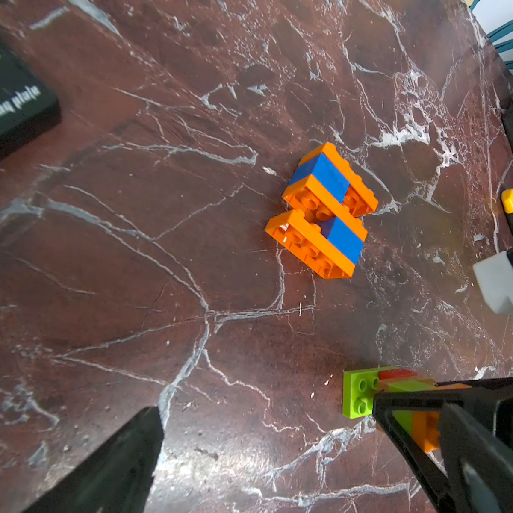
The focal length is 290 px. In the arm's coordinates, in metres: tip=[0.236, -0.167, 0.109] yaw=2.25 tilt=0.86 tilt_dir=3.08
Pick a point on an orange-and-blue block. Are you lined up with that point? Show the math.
Orange-and-blue block: pixel (322, 213)
Spot straight below the gripper: (198, 363)
Offset right in the image ≈ 0.080 m
Offset up in the image ≈ 0.093 m
Image right, in the arm's axes = (cos(yaw), sin(yaw)) = (cos(2.25), sin(2.25)) = (-0.628, 0.778)
Image up, in the arm's axes = (-sin(yaw), cos(yaw)) = (-0.778, -0.628)
Move = offset right * image right + offset up * image up = 0.080 * (-0.628, 0.778) + 0.093 * (-0.778, -0.628) = (-0.123, 0.004) m
Target = tip + move = (0.236, -0.167) + (-0.123, 0.004) = (0.113, -0.163) m
Distance to move = sqrt((-0.123)^2 + 0.004^2) = 0.123 m
Lined up (within 0.02 m)? 0.123 >= 0.02, so no
